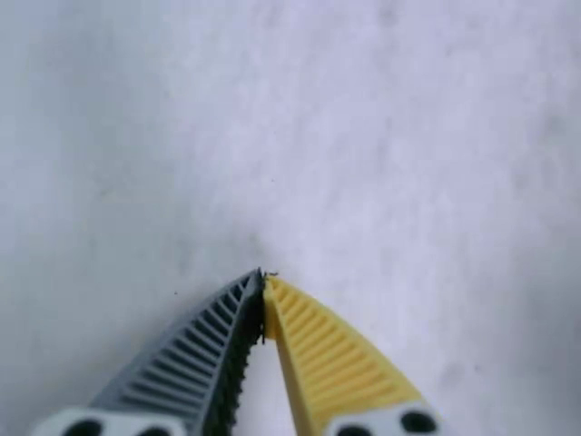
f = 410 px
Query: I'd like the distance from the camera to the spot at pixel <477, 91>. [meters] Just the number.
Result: 0.142
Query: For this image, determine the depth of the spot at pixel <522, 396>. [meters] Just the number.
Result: 0.130
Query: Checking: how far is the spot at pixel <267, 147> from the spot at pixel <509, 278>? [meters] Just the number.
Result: 0.092
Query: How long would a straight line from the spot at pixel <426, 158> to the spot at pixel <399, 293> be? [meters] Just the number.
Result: 0.047
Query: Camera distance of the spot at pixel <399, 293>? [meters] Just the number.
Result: 0.136
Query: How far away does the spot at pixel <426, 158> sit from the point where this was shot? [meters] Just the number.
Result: 0.140
